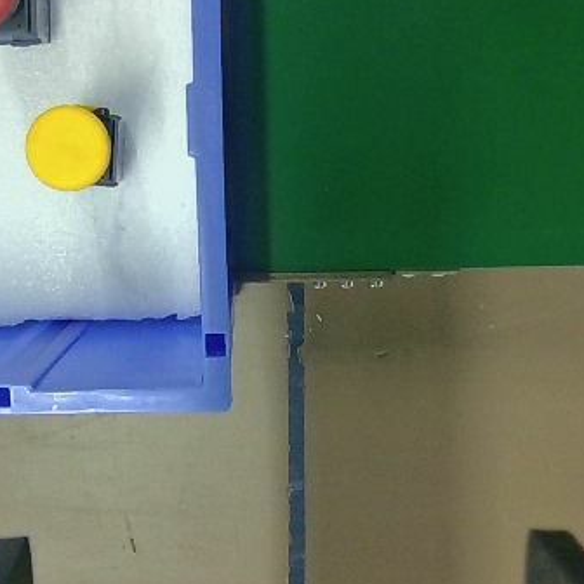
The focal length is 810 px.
Would turning the camera left swing it away from or toward the white foam? Return JSON.

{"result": "toward"}

After exchanging the two side halves of this picture, would the left half contain the yellow cap near <68, 138>? Return JSON.

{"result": "no"}

Suppose the white foam was the goal and the gripper had been traveling to the right as the camera sees it. Has it overshot or stopped short? Return JSON.

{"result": "overshot"}

